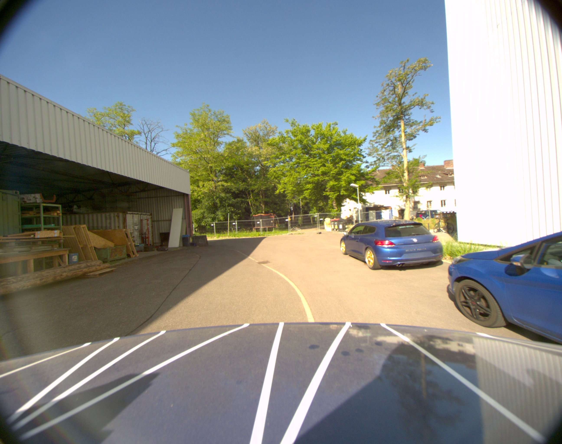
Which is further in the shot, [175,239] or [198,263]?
[175,239]

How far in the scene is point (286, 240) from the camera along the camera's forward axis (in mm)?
14636

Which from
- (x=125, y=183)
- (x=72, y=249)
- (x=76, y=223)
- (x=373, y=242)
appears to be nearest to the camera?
(x=373, y=242)

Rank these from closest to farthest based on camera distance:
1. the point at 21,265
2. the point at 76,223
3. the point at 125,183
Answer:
the point at 21,265 < the point at 76,223 < the point at 125,183

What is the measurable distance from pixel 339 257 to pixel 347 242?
0.75 metres

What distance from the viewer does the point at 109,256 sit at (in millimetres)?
8455

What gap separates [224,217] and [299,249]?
1687 cm

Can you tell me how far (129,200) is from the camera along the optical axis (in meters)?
14.8

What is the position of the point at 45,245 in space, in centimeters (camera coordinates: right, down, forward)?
(-724, 67, 605)

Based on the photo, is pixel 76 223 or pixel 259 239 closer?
pixel 76 223

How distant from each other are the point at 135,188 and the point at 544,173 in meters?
20.8

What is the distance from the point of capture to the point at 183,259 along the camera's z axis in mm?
9794

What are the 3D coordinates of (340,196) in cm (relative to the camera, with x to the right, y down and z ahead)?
(928, -431, 3110)

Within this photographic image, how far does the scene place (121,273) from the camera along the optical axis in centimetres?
706

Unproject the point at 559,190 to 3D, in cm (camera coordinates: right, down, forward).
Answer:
(712, -87, 506)

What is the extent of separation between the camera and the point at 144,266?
8.34 metres

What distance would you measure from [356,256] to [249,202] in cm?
3699

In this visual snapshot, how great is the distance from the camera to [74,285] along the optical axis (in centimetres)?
579

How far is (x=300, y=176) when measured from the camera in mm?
23849

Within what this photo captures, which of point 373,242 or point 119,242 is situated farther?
point 119,242

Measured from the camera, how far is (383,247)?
203 inches

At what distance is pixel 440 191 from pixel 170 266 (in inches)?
1926

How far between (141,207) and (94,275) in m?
10.5
